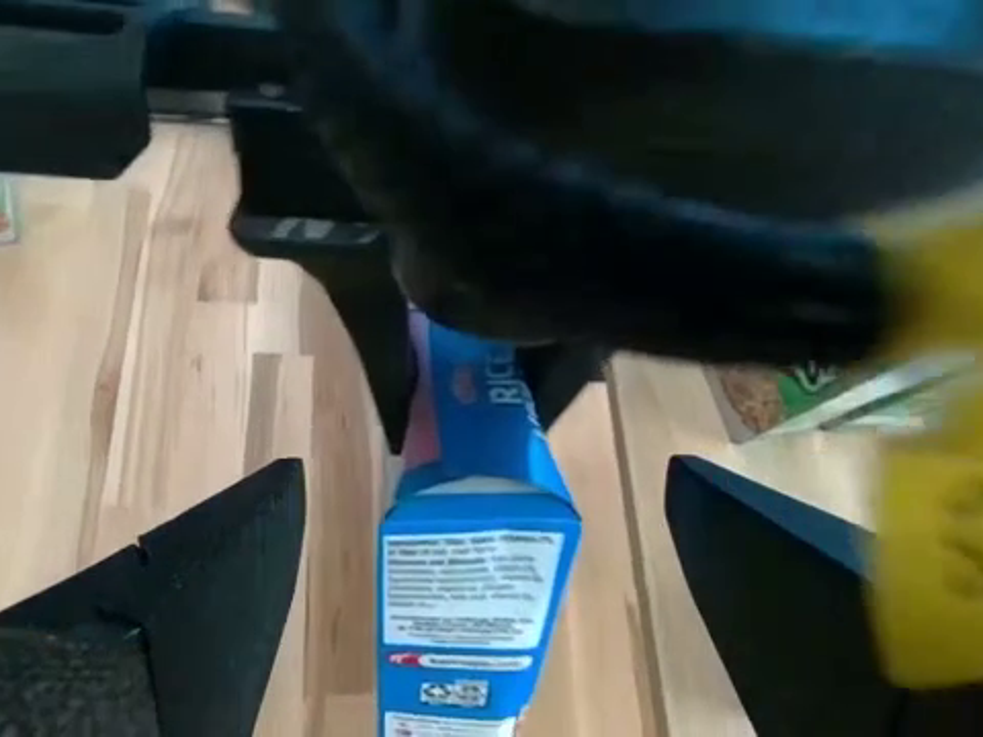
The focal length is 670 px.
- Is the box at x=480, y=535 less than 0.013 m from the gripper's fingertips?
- No
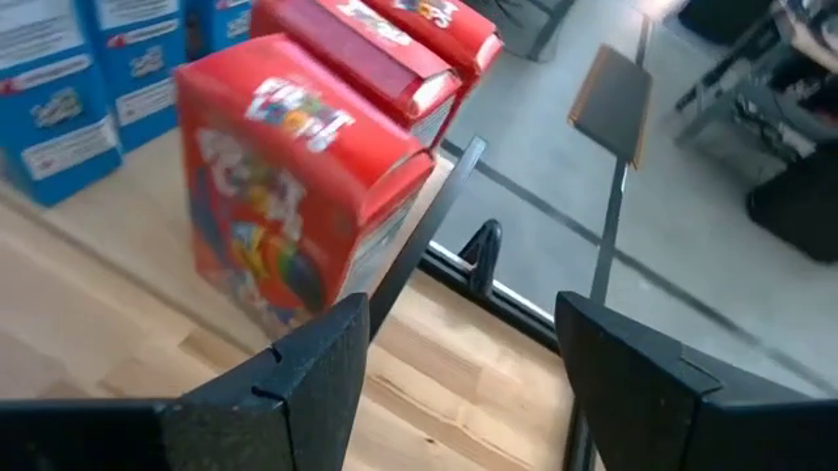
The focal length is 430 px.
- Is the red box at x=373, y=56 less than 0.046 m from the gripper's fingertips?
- No
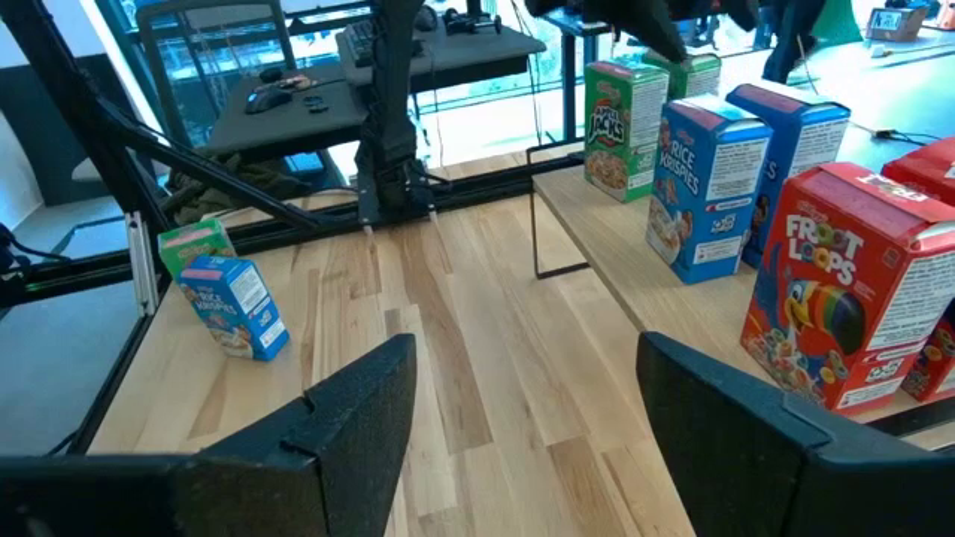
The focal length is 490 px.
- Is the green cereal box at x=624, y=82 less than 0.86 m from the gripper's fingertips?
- Yes
